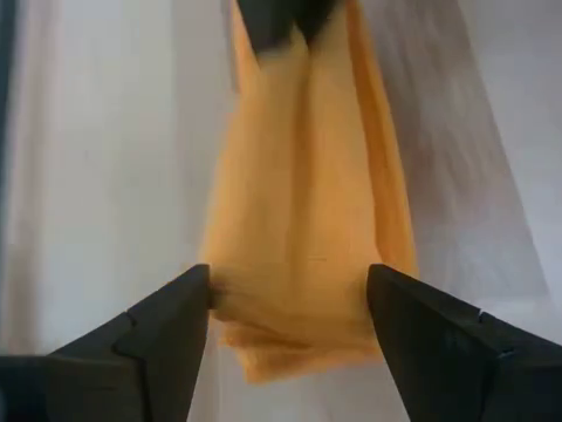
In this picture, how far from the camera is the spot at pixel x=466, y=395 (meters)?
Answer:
0.068 m
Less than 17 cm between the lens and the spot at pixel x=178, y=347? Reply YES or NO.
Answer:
YES
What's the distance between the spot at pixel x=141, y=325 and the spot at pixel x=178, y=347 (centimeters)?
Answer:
1.1 cm
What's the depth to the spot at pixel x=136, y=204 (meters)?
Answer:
0.177 m
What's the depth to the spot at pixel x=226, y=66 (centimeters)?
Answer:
18.8 cm
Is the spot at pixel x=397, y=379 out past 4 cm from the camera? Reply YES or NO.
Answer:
YES
